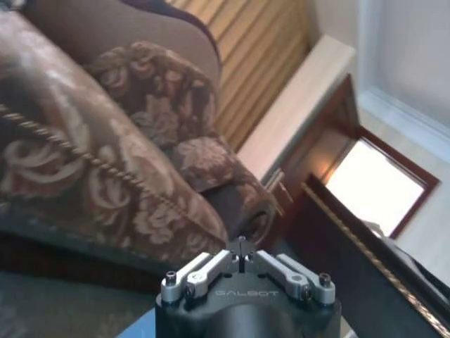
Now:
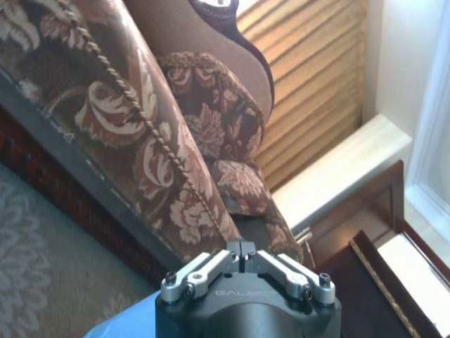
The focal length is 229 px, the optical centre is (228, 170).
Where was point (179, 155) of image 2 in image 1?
[129, 171]
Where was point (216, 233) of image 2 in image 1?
[187, 222]
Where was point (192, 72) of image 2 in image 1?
[127, 69]
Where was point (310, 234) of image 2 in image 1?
[282, 173]
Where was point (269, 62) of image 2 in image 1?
[207, 22]
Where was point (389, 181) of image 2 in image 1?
[342, 96]
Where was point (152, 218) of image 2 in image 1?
[119, 240]
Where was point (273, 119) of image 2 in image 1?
[225, 76]
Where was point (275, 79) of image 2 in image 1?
[217, 37]
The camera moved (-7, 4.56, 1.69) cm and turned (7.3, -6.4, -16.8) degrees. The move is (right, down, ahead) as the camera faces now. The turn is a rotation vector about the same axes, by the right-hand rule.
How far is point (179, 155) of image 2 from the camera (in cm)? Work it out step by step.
Match in image 1: (129, 171)
Lens distortion: small
Corrected for the turn = (129, 171) rotated by (-7.3, 6.4, 16.8) degrees = (157, 175)
Disparity in x = 157 - 179 = -22 px
Pixels from centre = 157 - 228 = -71 px
Depth = (focal length * move right - pixels from centre * move ahead) / disparity = (229 * (-7) - (-71) * 1.69) / (-22) = (-1603 - (-119.99)) / (-22) = -1483.01 / (-22) = 67.4 cm
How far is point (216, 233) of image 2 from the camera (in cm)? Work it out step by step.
Match in image 1: (187, 222)
Lens distortion: small, but non-square pixels can throw off triangulation
Depth ≈ 86.2 cm
